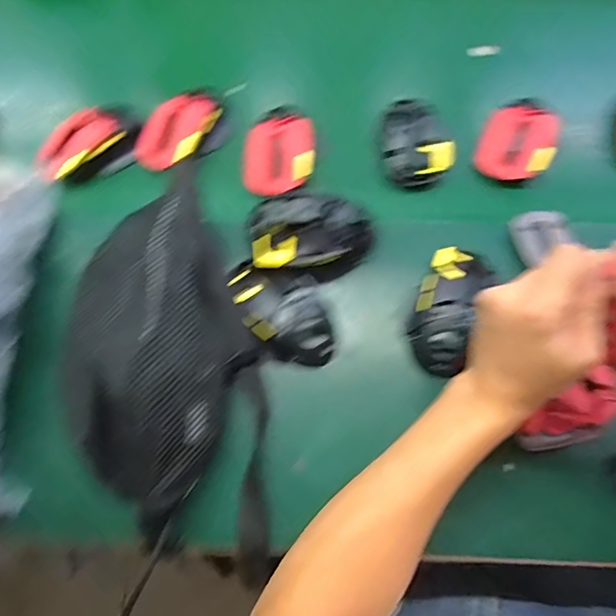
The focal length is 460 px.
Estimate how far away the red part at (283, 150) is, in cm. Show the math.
Edges: (276, 114), (276, 196)
Actual span: about 8.5 cm
Apparent span = 196 - 114 = 82 px
Distance from the camera = focal length * actual span / apparent span = 460 * 8.5 / 82 = 47.7 cm
